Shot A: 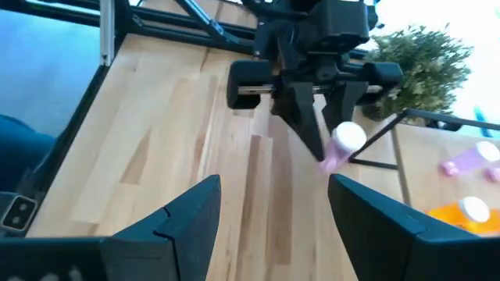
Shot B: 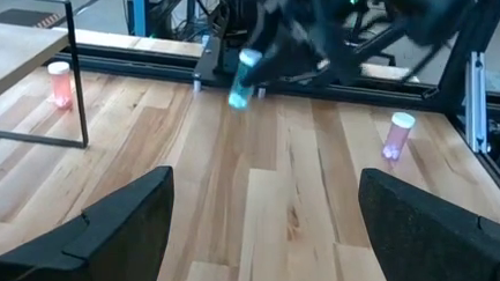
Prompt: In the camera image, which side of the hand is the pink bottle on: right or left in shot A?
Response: right

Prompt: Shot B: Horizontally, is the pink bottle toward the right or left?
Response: right

